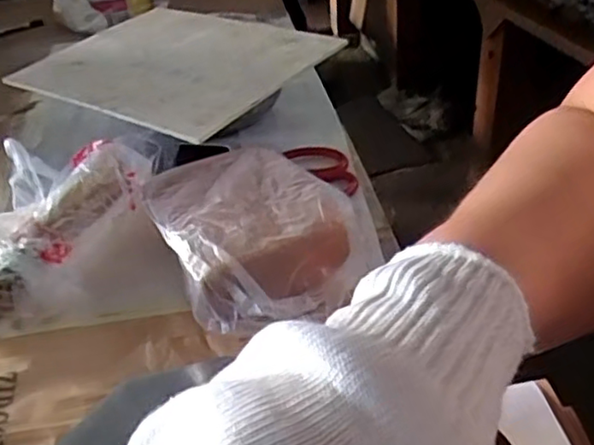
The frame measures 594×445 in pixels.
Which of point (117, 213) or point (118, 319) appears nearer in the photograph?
point (118, 319)

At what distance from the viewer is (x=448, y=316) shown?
0.191 metres

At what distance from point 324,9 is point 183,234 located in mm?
2475

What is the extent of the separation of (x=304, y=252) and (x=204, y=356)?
0.098m

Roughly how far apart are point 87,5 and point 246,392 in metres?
0.990

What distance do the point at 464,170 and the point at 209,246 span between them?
1509 millimetres

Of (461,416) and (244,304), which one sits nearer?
(461,416)

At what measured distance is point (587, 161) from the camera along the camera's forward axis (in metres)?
0.284

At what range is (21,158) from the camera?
0.562 meters

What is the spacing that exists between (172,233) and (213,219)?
3.2cm

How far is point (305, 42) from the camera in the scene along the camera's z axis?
0.687 m

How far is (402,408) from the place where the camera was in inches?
6.58

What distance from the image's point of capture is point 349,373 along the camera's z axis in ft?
0.565

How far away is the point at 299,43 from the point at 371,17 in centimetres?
170.5

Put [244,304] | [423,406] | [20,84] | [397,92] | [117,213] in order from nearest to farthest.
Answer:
[423,406] < [244,304] < [117,213] < [20,84] < [397,92]

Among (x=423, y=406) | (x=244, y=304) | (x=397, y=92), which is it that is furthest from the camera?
(x=397, y=92)

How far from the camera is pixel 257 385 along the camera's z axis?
0.180 metres

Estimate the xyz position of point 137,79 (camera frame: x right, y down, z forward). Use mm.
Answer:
(-161, -143, 649)

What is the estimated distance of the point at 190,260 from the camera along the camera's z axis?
44.0 cm

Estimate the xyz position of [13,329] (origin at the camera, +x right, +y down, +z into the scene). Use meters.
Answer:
(-0.210, 0.079, 0.468)

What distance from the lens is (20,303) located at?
461mm

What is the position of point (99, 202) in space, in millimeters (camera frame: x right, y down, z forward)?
(-159, -16, 517)
